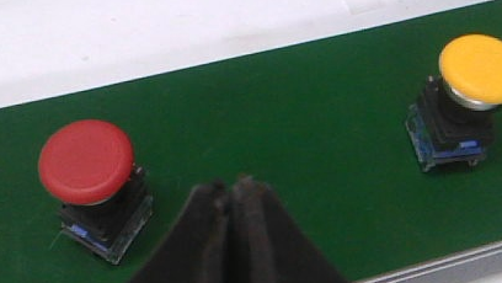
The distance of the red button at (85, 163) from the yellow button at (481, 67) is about 0.178 meters.
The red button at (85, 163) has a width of 0.038 meters.
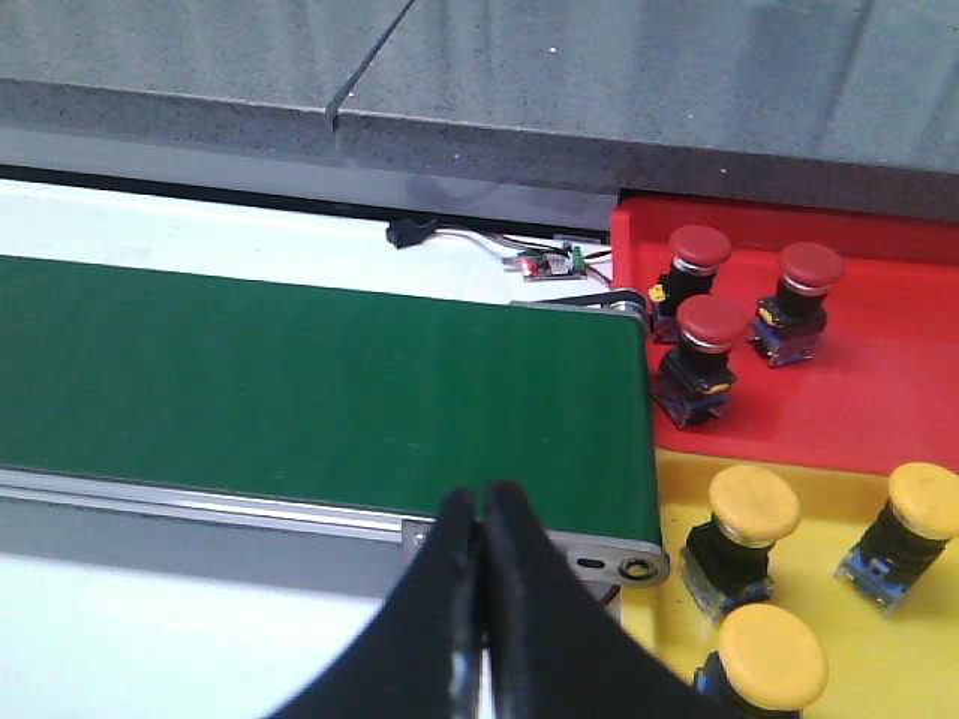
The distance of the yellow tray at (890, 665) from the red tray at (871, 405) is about 0.169 meters.
